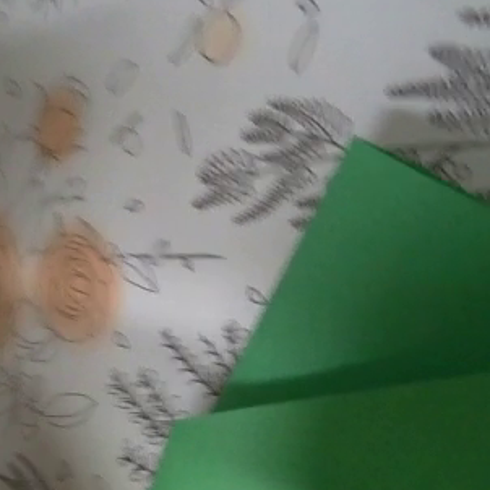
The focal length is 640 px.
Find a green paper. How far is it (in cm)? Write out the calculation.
Position in the image: (409, 283)
Opposite edges: (419, 170), (448, 376)
Size in the image = √((448 − 419)² + (376 − 170)²) = 208 px
Actual size ≈ 3.1 cm
Depth = focal length × actual size ÷ size in the image = 640 × 3.1 ÷ 208 = 9.5 cm
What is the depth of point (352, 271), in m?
0.102
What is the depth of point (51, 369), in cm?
16.1
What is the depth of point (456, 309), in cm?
9.0
